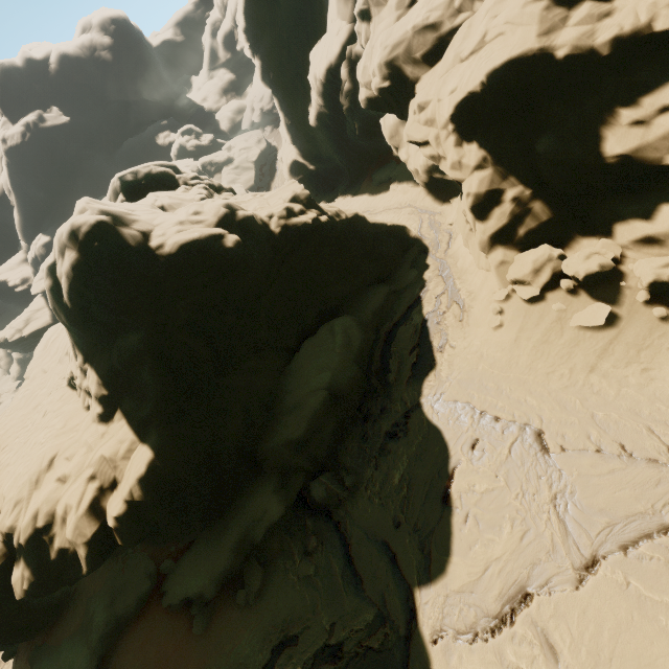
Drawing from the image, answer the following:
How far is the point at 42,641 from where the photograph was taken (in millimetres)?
13680

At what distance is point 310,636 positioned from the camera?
371 inches

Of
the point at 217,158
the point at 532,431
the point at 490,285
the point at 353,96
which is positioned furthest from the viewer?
the point at 217,158

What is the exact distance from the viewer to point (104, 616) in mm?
12266

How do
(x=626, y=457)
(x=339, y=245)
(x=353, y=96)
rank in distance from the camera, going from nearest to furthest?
(x=626, y=457) → (x=339, y=245) → (x=353, y=96)

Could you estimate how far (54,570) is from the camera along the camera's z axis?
10953mm

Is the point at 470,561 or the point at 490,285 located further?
the point at 490,285

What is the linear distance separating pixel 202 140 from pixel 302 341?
6131 centimetres

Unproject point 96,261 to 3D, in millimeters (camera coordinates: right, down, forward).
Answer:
(-7032, -2148, 9891)

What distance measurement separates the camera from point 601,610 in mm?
6645

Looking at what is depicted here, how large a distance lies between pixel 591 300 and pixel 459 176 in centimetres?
647

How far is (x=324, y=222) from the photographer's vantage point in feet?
51.3

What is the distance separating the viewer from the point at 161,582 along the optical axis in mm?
12242

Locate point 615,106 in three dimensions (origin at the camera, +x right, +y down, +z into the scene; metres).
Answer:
(8.23, -6.70, 9.81)

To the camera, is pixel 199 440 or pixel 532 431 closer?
pixel 532 431

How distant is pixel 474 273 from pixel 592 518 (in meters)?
9.41

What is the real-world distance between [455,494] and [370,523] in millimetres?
2805

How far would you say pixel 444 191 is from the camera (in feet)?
73.8

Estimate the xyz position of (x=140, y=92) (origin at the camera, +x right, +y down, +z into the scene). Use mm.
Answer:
(-42064, -52494, 72562)

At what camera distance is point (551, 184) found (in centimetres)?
1110

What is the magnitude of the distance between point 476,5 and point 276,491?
63.4 ft

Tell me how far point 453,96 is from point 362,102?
6.79 metres

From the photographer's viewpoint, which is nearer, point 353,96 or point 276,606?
point 276,606
